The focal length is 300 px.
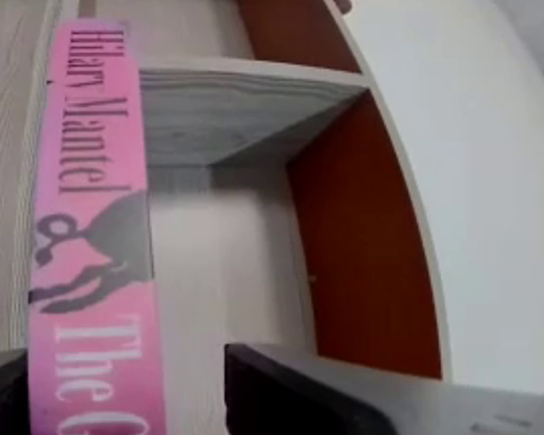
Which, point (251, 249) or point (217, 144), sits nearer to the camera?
point (217, 144)

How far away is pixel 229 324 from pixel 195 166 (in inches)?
5.89

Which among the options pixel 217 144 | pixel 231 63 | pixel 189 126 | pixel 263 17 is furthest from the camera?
pixel 263 17

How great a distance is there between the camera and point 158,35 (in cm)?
31.2

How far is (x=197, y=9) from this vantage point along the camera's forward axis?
0.352m

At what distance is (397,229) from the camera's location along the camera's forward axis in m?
0.221

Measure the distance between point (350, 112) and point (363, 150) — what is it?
0.032 metres

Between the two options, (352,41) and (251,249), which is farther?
(251,249)

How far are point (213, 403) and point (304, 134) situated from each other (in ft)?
0.790

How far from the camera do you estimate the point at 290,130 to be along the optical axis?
0.854ft

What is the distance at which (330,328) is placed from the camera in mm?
281

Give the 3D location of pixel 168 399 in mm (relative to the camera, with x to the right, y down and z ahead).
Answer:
(-72, 150, 220)

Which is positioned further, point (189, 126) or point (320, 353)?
point (320, 353)

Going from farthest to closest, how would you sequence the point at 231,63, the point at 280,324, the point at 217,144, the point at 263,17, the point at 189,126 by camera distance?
the point at 263,17 → the point at 280,324 → the point at 217,144 → the point at 189,126 → the point at 231,63

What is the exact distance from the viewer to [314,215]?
0.972 feet

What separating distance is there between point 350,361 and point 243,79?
23.0cm

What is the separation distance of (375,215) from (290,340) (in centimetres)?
13.4

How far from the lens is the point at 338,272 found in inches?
10.74

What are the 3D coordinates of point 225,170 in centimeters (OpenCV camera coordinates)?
(-4.4, -4.6, 30.0)

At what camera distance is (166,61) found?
154mm

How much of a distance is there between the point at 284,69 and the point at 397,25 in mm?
574

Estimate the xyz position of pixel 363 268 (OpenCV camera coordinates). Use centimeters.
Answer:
(7.0, 3.8, 24.8)

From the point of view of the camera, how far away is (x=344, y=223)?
26.3 centimetres
